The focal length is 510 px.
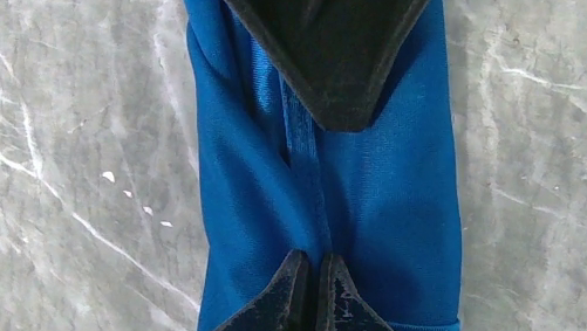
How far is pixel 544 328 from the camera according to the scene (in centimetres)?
13.7

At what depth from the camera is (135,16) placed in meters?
0.19

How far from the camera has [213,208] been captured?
0.523ft

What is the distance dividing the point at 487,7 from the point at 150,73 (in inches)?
4.50

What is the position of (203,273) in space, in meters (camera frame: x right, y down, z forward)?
(-0.032, 0.039, 0.183)

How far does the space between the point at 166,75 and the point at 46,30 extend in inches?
2.23

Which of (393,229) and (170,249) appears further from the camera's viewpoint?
(170,249)

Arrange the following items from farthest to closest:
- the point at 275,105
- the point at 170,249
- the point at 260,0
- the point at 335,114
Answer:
the point at 170,249
the point at 275,105
the point at 335,114
the point at 260,0

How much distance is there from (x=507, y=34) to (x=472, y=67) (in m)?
0.01

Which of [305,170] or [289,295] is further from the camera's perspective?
[305,170]

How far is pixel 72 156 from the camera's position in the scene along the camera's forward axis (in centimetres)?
20.3

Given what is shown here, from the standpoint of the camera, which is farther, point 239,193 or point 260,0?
point 239,193

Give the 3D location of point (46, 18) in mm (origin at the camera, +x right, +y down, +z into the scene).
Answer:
(-92, -55, 203)

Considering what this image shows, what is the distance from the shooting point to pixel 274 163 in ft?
0.49

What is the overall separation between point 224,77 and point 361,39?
0.05 meters

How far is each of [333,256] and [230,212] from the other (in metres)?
0.04

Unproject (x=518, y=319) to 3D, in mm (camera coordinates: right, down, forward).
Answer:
(66, 45, 139)

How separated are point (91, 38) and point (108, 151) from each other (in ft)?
0.14

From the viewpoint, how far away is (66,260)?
0.686ft

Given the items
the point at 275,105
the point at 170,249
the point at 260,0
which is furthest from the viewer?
the point at 170,249

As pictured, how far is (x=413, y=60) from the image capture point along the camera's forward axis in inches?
5.42

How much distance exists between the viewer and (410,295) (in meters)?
0.14

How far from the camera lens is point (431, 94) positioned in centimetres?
13.8
